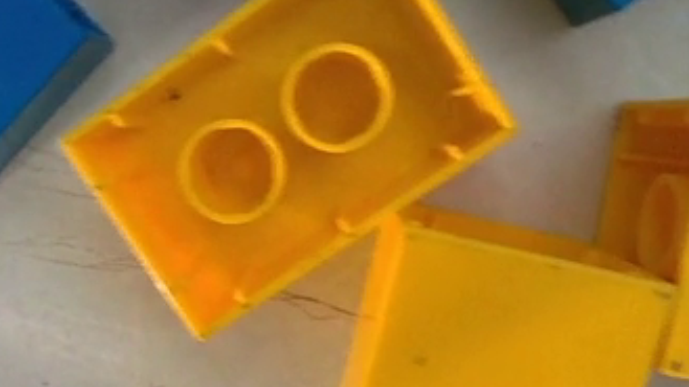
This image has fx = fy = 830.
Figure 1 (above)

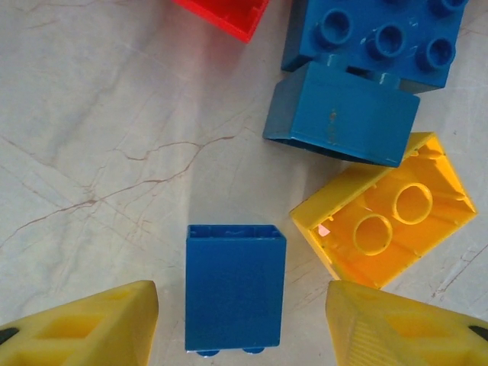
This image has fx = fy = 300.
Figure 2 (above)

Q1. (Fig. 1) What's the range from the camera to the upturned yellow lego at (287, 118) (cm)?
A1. approx. 10.1 centimeters

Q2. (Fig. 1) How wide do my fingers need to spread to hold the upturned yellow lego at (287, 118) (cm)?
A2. approx. 3.1 centimeters

